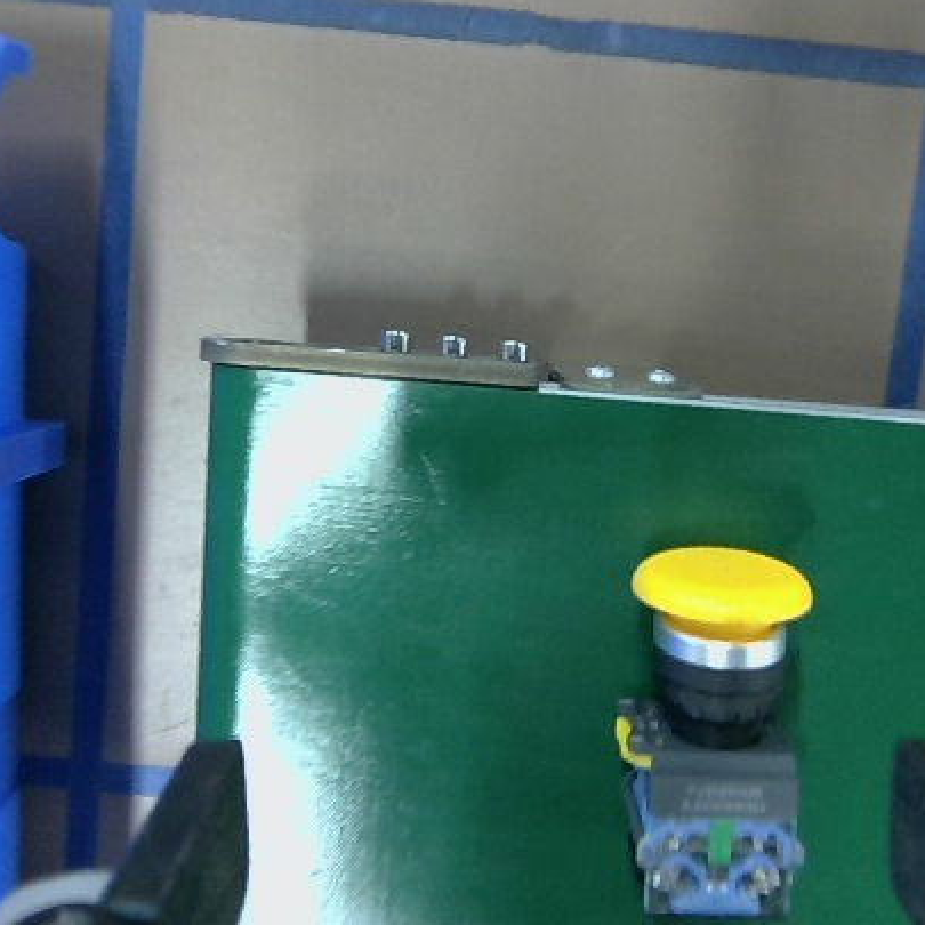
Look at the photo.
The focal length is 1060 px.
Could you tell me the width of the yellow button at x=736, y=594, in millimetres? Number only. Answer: 22
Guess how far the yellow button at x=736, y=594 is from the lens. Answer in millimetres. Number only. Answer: 249
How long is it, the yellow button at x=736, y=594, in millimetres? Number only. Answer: 42
